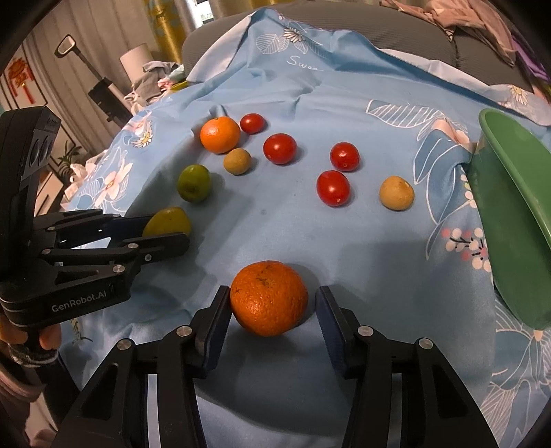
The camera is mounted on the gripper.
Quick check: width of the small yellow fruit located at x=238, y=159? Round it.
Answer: 3 cm
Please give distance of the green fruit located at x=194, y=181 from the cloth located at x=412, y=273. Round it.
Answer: 18 cm
